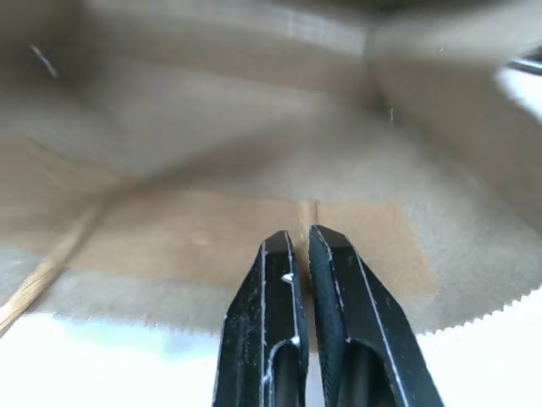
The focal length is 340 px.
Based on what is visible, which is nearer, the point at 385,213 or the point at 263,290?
the point at 263,290

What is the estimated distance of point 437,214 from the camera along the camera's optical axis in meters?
0.117

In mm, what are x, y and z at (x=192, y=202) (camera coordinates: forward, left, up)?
(119, 26, 0)

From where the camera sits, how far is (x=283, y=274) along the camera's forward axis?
0.072 metres

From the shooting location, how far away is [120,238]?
0.331ft

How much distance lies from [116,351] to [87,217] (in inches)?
1.70

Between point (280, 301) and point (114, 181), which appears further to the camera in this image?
point (114, 181)

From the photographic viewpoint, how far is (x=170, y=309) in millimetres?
89

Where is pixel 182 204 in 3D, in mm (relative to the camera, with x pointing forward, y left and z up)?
(116, 29, 0)

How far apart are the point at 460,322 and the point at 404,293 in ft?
0.059

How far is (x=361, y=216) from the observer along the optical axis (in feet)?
0.392

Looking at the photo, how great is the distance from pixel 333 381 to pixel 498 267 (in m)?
0.070

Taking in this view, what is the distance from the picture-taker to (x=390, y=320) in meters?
0.064

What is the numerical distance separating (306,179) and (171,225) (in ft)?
0.183

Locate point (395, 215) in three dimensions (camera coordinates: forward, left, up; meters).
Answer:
(0.119, -0.046, -0.004)

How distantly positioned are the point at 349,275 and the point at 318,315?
0.038ft

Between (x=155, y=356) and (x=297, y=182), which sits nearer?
(x=155, y=356)

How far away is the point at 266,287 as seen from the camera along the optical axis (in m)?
0.069

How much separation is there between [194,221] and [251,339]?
0.058m

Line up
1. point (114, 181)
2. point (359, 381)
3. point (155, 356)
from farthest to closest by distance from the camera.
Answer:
1. point (114, 181)
2. point (155, 356)
3. point (359, 381)

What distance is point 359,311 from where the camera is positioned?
6.4 centimetres

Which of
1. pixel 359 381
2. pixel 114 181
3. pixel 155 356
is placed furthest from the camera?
pixel 114 181

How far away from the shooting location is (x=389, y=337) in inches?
2.39
